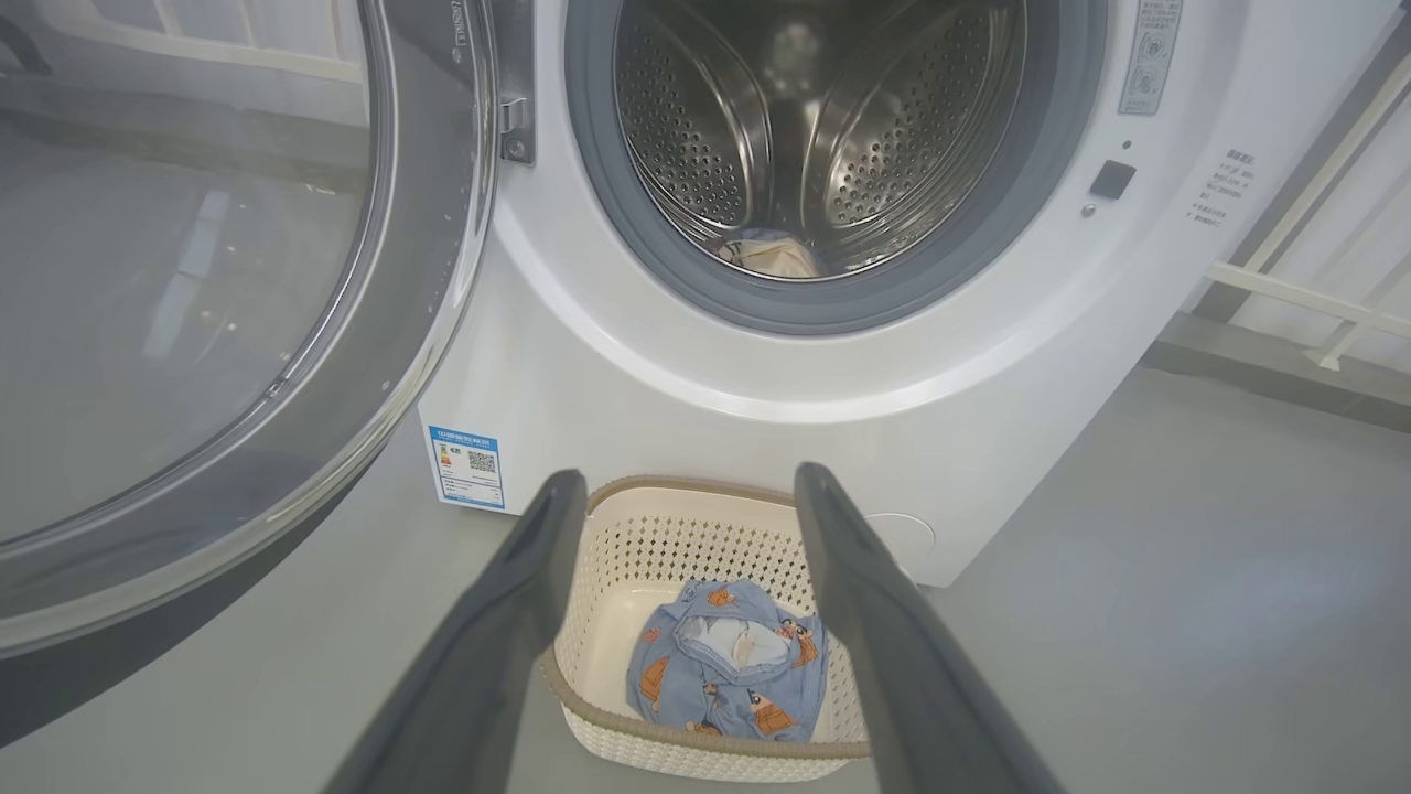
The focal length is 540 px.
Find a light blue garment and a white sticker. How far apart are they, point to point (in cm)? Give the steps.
Light blue garment: pixel (728, 671), depth ~ 46.3 cm
White sticker: pixel (463, 450), depth ~ 51.0 cm
Gap in the image plane ~ 30.7 cm
Depth gap = 51.0 - 46.3 = 4.7 cm
Straight-line distance = sqrt(gap in the image plane**2 + depth gap**2) = sqrt(30.7**2 + 4.7**2) = 31.1 cm
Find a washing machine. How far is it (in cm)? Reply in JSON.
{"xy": [688, 332], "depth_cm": 44.4}
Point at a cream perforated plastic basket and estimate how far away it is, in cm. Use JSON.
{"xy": [674, 530], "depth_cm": 53.2}
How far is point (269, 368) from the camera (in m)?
0.23
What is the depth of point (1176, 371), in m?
1.19
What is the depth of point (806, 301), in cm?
42.7
